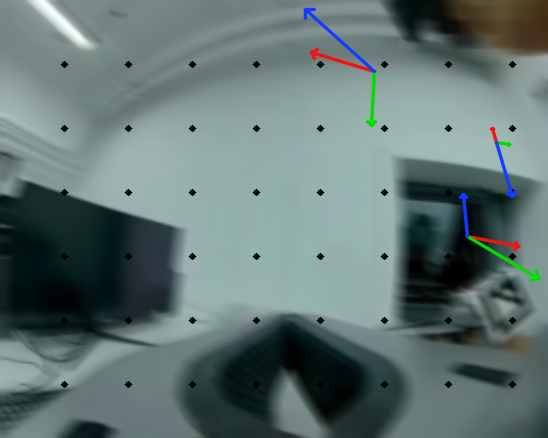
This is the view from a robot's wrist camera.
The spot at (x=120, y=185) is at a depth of 5.8 ft.
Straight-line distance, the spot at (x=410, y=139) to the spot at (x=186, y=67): 6.8 ft.
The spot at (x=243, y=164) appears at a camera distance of 4.1 ft.
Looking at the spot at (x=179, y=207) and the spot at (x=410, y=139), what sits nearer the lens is the spot at (x=410, y=139).
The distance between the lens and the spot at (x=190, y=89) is 5.9 ft.
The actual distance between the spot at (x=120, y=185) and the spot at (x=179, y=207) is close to 3.7 ft.
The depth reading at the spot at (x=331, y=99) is 3.9 ft.
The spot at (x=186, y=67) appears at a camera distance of 4.9 ft.
